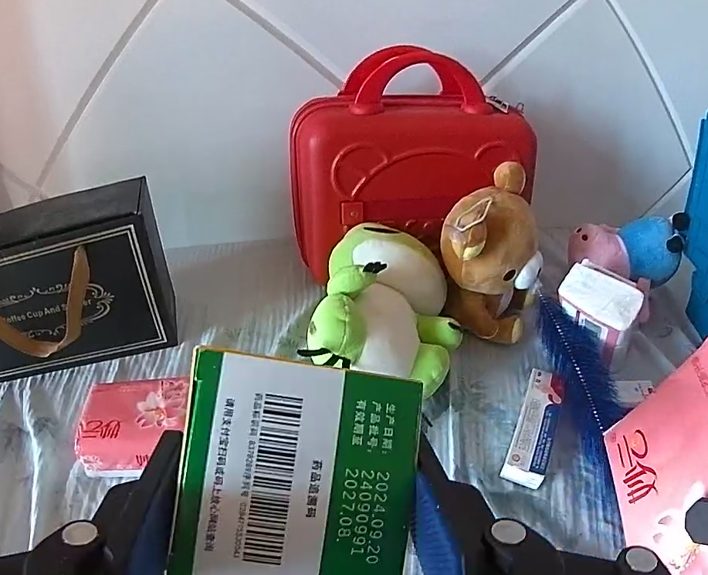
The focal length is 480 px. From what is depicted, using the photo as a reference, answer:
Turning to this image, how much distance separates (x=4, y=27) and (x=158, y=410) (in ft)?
1.939

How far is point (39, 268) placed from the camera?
0.411 m

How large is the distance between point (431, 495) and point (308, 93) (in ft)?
2.030

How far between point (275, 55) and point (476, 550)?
635mm

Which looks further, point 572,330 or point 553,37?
point 553,37

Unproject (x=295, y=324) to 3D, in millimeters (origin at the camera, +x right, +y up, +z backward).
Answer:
(-70, -44, -563)

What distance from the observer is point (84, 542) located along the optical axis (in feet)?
0.199

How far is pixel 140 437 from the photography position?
1.185 ft

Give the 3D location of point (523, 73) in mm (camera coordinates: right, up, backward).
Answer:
(260, 319, -631)

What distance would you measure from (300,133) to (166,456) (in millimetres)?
469

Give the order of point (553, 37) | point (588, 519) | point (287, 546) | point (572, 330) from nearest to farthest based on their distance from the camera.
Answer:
point (287, 546) → point (588, 519) → point (572, 330) → point (553, 37)

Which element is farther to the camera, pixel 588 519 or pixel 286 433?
pixel 588 519

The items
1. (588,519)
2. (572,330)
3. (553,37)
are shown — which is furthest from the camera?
(553,37)

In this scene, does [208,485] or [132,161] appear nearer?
[208,485]

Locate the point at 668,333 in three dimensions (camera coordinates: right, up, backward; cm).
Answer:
(42.6, -5.2, -53.6)

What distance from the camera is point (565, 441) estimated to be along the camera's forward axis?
421 mm

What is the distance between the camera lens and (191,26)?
53.7 cm

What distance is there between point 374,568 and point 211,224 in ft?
2.225

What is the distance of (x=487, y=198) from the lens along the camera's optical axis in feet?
1.514

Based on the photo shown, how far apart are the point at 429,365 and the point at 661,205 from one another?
687mm

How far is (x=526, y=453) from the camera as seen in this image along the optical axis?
393 millimetres

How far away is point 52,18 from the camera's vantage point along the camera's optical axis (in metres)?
0.482

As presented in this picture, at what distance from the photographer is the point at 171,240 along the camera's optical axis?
71.5 cm
